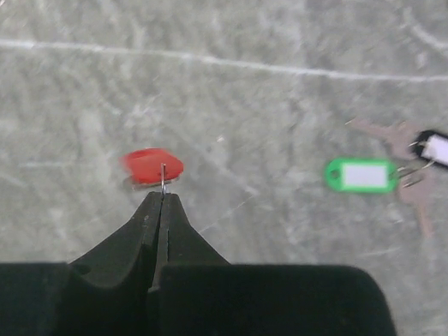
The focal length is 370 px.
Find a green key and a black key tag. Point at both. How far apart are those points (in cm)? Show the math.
Green key: pixel (355, 174), depth ≈ 24.5 cm
Black key tag: pixel (440, 148), depth ≈ 24.4 cm
Gap in the image plane ≈ 5.9 cm
Depth gap = 24.5 − 24.4 = 0.1 cm
Total distance = √(gap in the image plane² + depth gap²) = √(5.9² + 0.1²) = 5.9 cm
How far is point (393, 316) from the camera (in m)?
0.28
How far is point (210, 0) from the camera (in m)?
0.22
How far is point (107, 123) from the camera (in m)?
0.24
